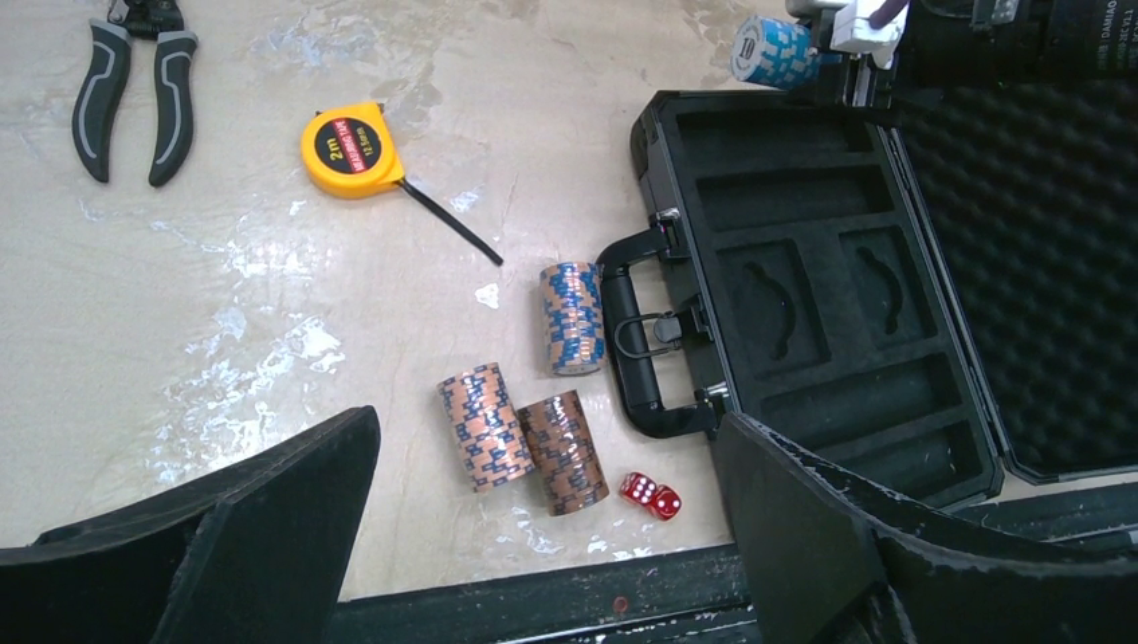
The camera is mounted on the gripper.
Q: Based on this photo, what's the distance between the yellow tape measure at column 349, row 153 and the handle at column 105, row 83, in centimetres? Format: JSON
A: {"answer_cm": 14.4}
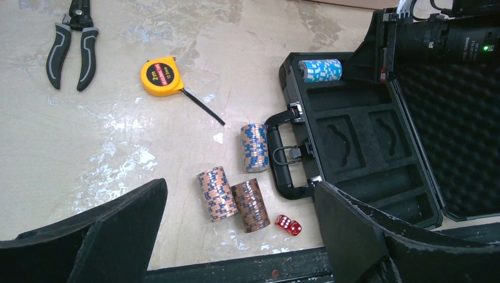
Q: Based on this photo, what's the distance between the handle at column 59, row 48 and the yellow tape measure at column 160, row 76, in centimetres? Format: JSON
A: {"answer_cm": 14.4}
